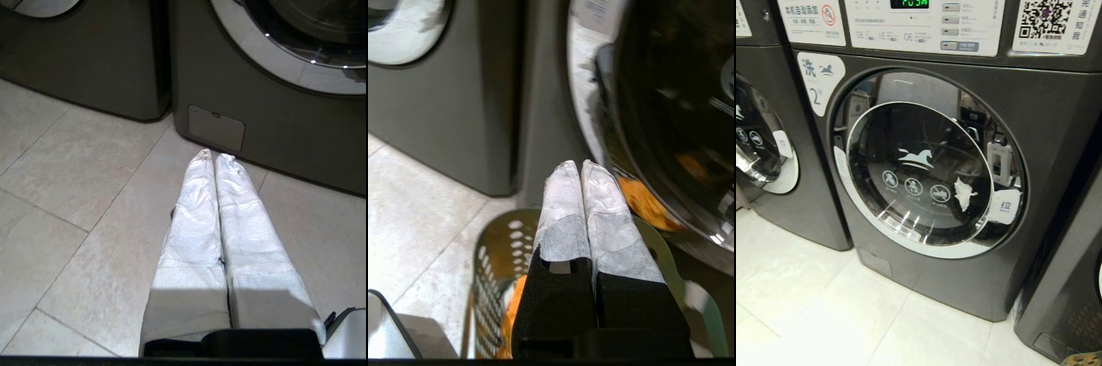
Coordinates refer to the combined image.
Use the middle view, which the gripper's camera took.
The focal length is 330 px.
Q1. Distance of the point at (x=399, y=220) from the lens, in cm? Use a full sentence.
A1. The camera sees the point at (x=399, y=220) at a depth of 77.1 centimetres.

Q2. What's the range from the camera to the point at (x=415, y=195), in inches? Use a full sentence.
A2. The distance from the camera to the point at (x=415, y=195) is 32.1 inches.

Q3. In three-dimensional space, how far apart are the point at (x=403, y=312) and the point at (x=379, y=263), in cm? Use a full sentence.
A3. The straight-line distance between the point at (x=403, y=312) and the point at (x=379, y=263) is 12.3 centimetres.

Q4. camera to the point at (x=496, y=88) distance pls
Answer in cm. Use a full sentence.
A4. The camera is separated from the point at (x=496, y=88) by 54.4 centimetres.

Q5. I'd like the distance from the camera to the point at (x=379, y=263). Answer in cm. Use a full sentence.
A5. The estimated depth of the point at (x=379, y=263) from the camera is 70.9 centimetres.

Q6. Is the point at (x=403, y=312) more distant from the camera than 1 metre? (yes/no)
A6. No.

